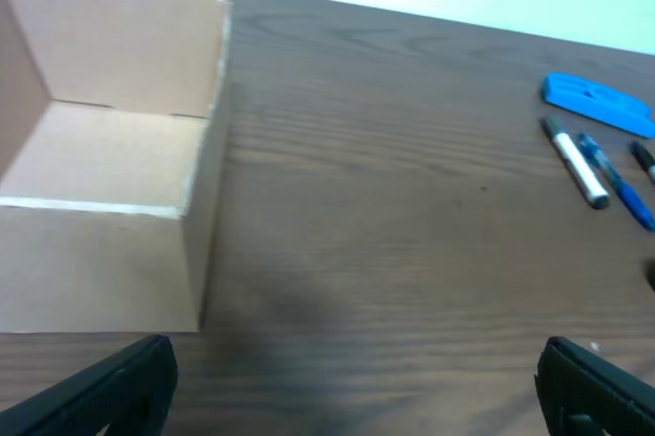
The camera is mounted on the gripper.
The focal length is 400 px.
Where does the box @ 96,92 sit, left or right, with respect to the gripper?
left
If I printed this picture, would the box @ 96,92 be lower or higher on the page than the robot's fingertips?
higher
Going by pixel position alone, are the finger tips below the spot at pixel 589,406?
no
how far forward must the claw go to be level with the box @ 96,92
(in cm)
23.8 centimeters
